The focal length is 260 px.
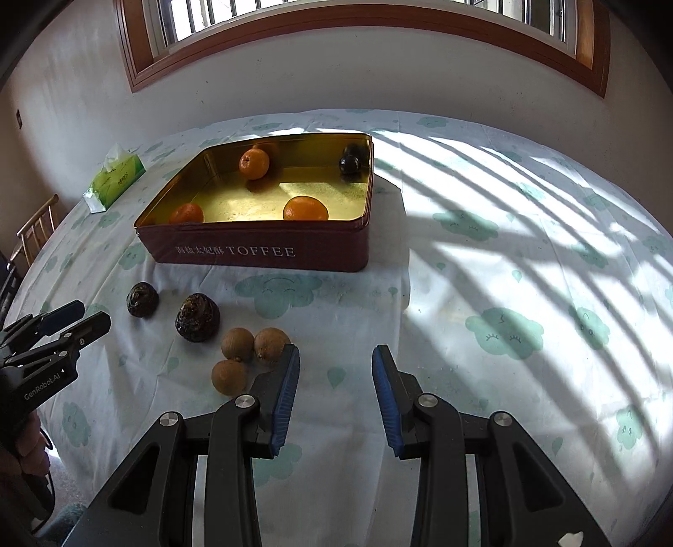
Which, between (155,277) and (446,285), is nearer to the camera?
(446,285)

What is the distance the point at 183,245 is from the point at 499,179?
1.311 ft

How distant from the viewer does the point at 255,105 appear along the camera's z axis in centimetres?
60.1

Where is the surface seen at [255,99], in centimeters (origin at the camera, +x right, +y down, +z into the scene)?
(-23.1, -53.9, 58.7)

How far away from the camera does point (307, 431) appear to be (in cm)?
13.7

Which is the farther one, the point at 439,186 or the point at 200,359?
the point at 439,186

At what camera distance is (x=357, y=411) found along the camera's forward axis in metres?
0.143

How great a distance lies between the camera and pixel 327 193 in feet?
0.913

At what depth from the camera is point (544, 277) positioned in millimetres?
189

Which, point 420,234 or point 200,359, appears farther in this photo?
point 420,234

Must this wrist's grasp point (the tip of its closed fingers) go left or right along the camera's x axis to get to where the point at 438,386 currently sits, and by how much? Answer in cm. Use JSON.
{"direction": "right", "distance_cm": 6.5}

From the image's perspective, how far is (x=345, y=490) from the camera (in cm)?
11.3

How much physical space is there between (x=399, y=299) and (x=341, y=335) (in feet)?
0.169

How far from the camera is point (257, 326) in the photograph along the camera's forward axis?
18.3 centimetres

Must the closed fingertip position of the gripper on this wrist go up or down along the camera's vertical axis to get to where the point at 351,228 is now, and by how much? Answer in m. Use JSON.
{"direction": "up", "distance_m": 0.075}

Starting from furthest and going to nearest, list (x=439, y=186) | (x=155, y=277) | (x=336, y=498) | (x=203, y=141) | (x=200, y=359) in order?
(x=203, y=141) → (x=439, y=186) → (x=155, y=277) → (x=200, y=359) → (x=336, y=498)

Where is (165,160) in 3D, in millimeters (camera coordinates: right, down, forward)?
(-379, -277, 438)

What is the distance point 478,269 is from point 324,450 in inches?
7.26

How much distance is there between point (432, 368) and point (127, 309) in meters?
0.281

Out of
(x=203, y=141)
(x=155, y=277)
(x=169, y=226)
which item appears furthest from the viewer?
(x=203, y=141)

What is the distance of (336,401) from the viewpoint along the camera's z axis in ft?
0.485

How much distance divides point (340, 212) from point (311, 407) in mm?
185

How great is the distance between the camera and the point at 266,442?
63mm

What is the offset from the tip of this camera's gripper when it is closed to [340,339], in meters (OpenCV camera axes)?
(0.002, 0.000, 0.044)

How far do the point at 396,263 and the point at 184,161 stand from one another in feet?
1.500

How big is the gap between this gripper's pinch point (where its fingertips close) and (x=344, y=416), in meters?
0.044

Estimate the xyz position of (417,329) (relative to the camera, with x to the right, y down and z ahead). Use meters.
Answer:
(0.057, 0.031, 0.173)
